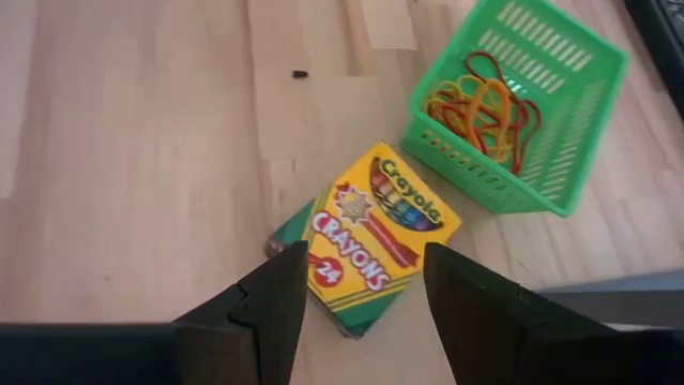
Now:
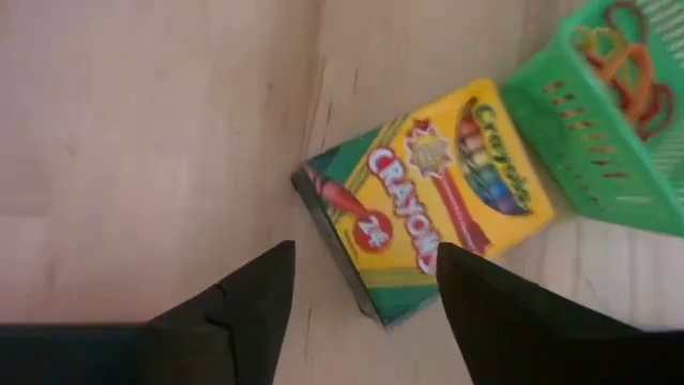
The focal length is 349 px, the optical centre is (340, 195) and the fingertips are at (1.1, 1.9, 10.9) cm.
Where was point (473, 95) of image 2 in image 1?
[375, 156]
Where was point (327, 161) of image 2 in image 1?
[282, 233]
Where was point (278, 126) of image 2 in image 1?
[246, 217]
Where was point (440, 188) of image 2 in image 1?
[369, 227]
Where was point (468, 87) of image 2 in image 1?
[370, 151]
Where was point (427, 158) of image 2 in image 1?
[354, 209]
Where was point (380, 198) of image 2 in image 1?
[327, 247]
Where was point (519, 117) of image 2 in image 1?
[421, 157]
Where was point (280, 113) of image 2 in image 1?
[245, 207]
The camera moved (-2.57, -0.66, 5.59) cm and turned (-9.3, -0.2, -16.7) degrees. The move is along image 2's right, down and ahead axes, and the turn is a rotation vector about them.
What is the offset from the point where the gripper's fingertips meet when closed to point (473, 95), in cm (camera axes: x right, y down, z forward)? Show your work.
In image 1: (375, 156)
Lens distortion: small
Without the rotation = (375, 156) rotated by (9.3, 0.2, 16.7) degrees = (396, 110)
Disparity in x = 396 - 473 = -77 px
Pixels from centre = 396 - 340 = 56 px
Depth = (focal length × move right - pixels from centre × move ahead) / disparity = (349 × (-2.57) - 56 × 5.59) / (-77) = (-896.93 - 313.04) / (-77) = -1209.97 / (-77) = 15.7 cm
Right of the camera = (x - centre x) × depth / focal length = (473 - 340) × 15.7 / 349 = 6.0 cm
Down from the camera = (y - centre y) × depth / focal length = (95 - 195) × 15.7 / 349 = -4.5 cm
Offset = (right, down, depth) - fingertips = (6.0, -4.5, 15.7) - (1.1, 1.9, 10.9) = (4.9, -6.4, 4.8) cm
Would the fingertips close on that exact spot? no
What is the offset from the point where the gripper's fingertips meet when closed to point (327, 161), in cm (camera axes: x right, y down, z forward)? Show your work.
In image 1: (282, 233)
Lens distortion: small
Without the rotation = (282, 233) rotated by (9.3, 0.2, 16.7) degrees = (283, 159)
Disparity in x = 283 - 327 = -44 px
Pixels from centre = 283 - 340 = -57 px
Depth = (focal length × move right - pixels from centre × move ahead) / disparity = (349 × (-2.57) - (-57) × 5.59) / (-44) = (-896.93 - (-318.63)) / (-44) = -578.3 / (-44) = 13.1 cm
Right of the camera = (x - centre x) × depth / focal length = (327 - 340) × 13.1 / 349 = -0.5 cm
Down from the camera = (y - centre y) × depth / focal length = (161 - 195) × 13.1 / 349 = -1.3 cm
Offset = (right, down, depth) - fingertips = (-0.5, -1.3, 13.1) - (1.1, 1.9, 10.9) = (-1.6, -3.2, 2.2) cm
Would the fingertips close on that exact spot? no
